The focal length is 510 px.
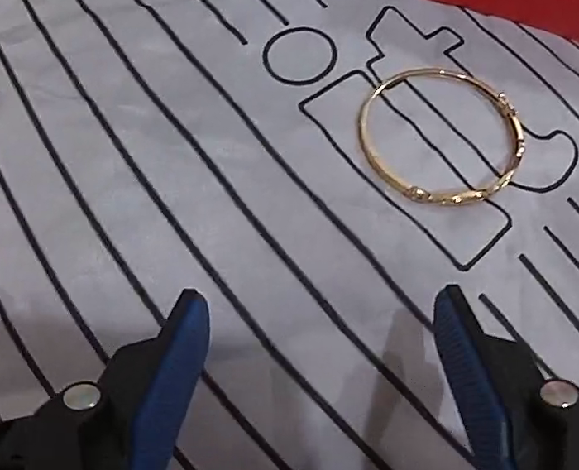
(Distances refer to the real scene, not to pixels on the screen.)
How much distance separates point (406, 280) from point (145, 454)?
8.9 centimetres

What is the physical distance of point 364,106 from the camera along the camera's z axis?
16.3 cm

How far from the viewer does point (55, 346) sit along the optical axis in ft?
0.405

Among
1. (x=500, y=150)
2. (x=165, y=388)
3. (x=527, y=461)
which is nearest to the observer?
(x=527, y=461)

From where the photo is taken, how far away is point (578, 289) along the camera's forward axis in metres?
0.145

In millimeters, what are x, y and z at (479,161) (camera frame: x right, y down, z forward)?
(64, -24, 161)

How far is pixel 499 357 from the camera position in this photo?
89 millimetres

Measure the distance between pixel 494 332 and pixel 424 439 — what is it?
0.123ft

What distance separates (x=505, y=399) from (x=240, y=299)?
0.250 feet

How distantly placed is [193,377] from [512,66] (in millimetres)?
163

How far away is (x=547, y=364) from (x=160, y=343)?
110 mm

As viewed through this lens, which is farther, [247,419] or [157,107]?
[157,107]

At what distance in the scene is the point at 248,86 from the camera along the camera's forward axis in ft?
0.528

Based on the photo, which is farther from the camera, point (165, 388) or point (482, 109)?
point (482, 109)

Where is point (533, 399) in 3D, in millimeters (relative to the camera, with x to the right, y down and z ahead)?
(41, 29, 77)

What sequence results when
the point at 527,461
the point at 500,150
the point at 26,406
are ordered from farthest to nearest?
the point at 500,150
the point at 26,406
the point at 527,461

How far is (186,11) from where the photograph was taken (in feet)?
0.558

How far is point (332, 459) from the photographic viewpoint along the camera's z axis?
0.121 m

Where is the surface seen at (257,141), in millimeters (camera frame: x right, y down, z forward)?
(-10, -28, 153)

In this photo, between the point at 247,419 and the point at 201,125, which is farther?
the point at 201,125

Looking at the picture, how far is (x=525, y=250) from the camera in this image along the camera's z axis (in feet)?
0.489

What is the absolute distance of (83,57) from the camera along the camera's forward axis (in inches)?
6.19

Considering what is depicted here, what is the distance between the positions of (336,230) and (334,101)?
4.6cm
